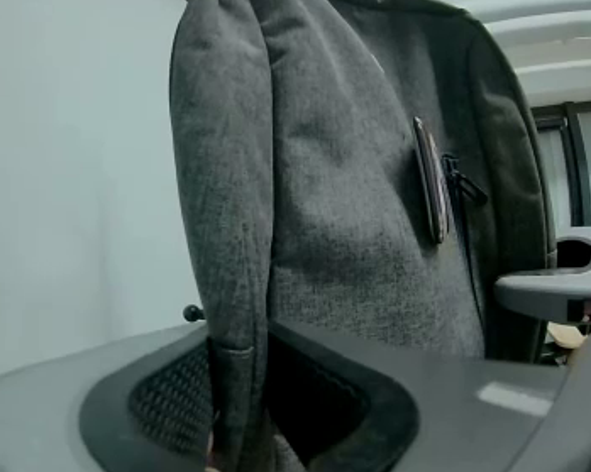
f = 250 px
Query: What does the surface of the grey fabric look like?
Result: It has a mottled, woven look with lighter and darker grey flecks.
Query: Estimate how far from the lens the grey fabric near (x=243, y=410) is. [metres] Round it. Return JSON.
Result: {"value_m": 0.09}
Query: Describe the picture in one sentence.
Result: A grey fabric backpack with a dark side stands upright against a pale background, seen past the grey and black parts of a gripper at the bottom of the view.
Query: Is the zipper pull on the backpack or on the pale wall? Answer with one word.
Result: Backpack
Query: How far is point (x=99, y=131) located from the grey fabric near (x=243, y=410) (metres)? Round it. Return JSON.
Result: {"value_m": 1.01}
